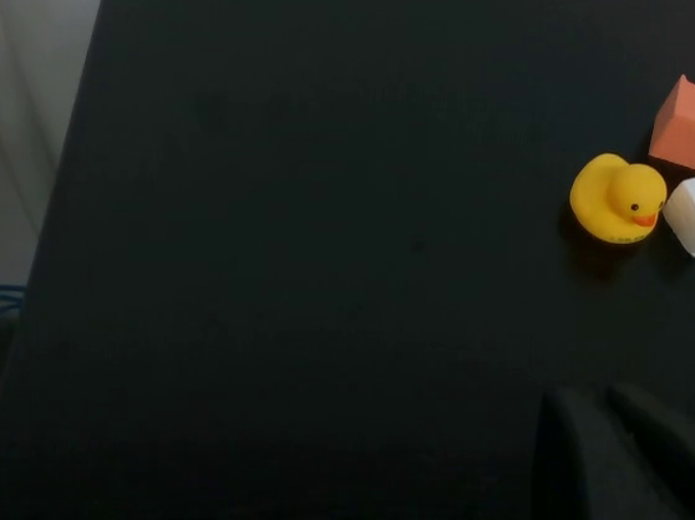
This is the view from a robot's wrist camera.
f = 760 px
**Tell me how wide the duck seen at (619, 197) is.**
That'd be about 0.051 meters.

